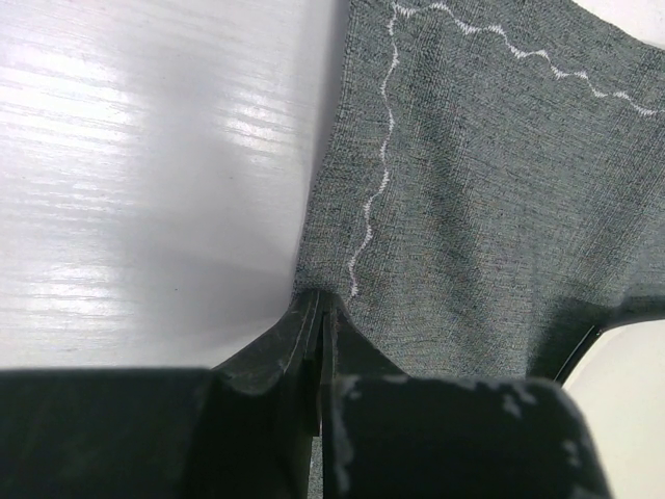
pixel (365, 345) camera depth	9.3 centimetres
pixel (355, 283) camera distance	14.9 centimetres
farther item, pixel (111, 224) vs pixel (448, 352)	Pixel (448, 352)
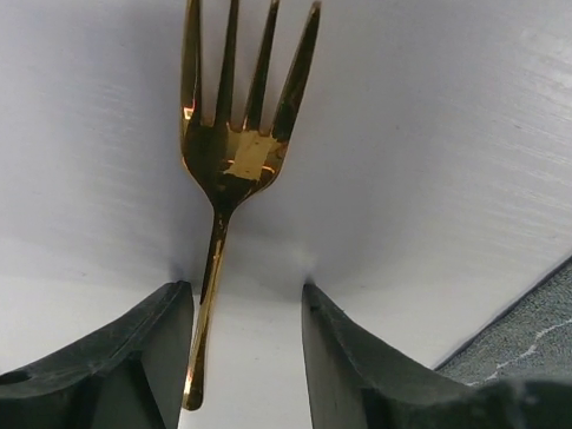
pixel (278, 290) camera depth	14.8 centimetres
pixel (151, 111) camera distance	9.9 centimetres
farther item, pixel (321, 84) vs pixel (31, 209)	Pixel (31, 209)
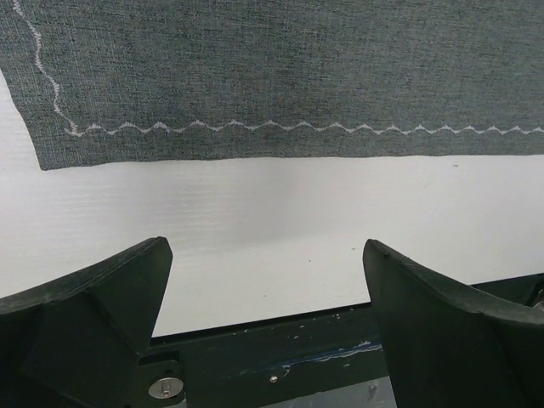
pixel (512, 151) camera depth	26.5 centimetres
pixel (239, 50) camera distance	17.6 centimetres
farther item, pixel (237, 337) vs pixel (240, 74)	Pixel (237, 337)
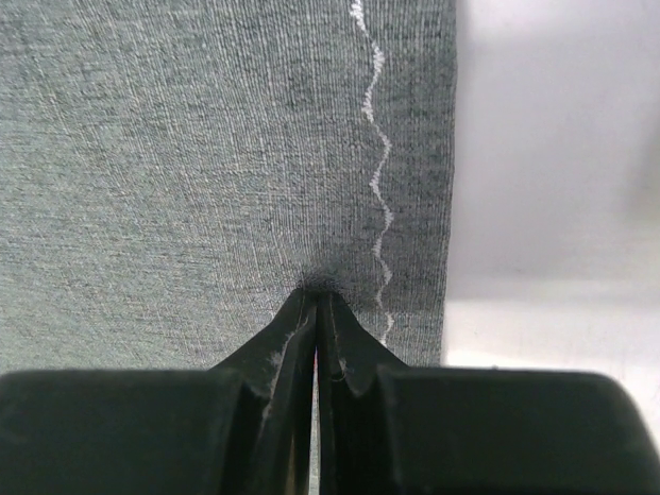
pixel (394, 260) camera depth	13.8 centimetres
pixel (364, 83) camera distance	10.5 centimetres
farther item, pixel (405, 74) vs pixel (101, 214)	Pixel (101, 214)
